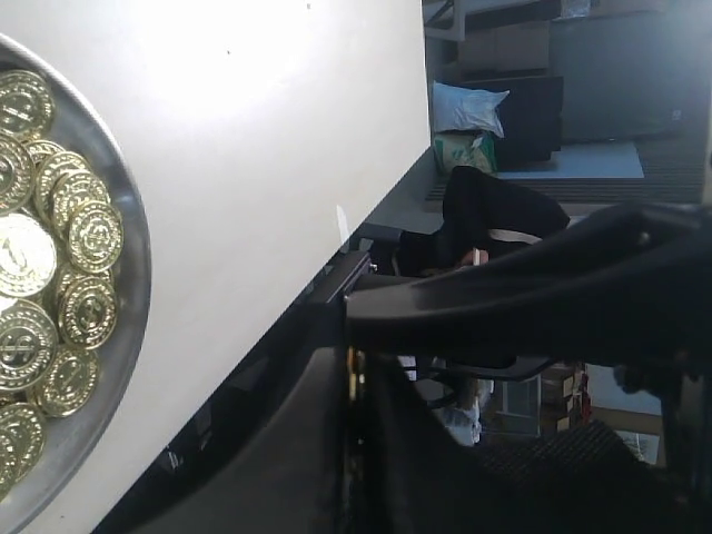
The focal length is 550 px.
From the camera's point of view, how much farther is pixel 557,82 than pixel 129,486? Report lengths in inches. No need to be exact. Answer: 127 inches
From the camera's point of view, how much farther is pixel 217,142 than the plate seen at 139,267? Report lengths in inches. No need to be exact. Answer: 3 inches
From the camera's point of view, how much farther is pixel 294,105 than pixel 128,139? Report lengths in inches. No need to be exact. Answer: 6 inches
